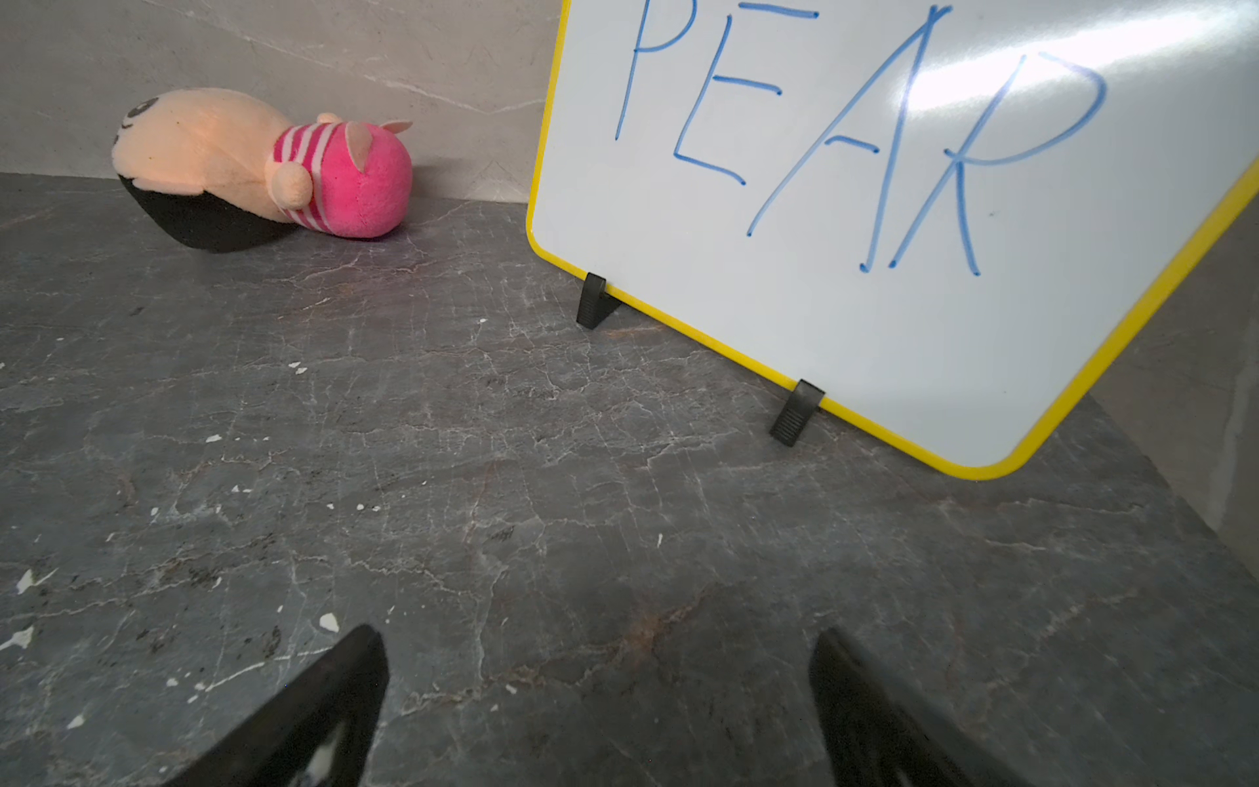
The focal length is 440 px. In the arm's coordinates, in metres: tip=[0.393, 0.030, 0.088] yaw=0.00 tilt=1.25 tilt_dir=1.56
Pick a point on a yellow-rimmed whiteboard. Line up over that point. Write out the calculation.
Yellow-rimmed whiteboard: pixel (817, 307)
Going straight down, the gripper lands at: (599, 726)
Offset right in the image ~ 0.100 m
Offset up in the image ~ 0.147 m
Image right, in the arm's axes = (cos(yaw), sin(yaw)) = (cos(0.00), sin(0.00)) = (1.000, 0.000)
Image up, in the arm's axes = (-sin(yaw), cos(yaw)) = (0.000, 1.000)
Move = offset right * image right + offset up * image up = 0.100 * (1.000, 0.000) + 0.147 * (0.000, 1.000) = (0.100, 0.147) m
Target = tip + move = (0.393, 0.030) + (0.100, 0.147) = (0.493, 0.177) m
Length of the move = sqrt(0.100**2 + 0.147**2) = 0.178 m
Lined up to begin with (within 0.02 m)? 0.178 >= 0.02, so no
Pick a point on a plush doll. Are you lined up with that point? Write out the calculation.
Plush doll: pixel (273, 171)
Going straight down, the gripper lands at: (599, 726)
Offset right in the image ~ -0.229 m
Offset up in the image ~ 0.277 m
Image right, in the arm's axes = (cos(yaw), sin(yaw)) = (cos(0.00), sin(0.00)) = (1.000, 0.000)
Image up, in the arm's axes = (-sin(yaw), cos(yaw)) = (0.000, 1.000)
Move = offset right * image right + offset up * image up = -0.229 * (1.000, 0.000) + 0.277 * (0.000, 1.000) = (-0.229, 0.277) m
Target = tip + move = (0.393, 0.030) + (-0.229, 0.277) = (0.164, 0.307) m
Length of the move = sqrt((-0.229)**2 + 0.277**2) = 0.359 m
Lined up (within 0.02 m)? 0.359 >= 0.02, so no
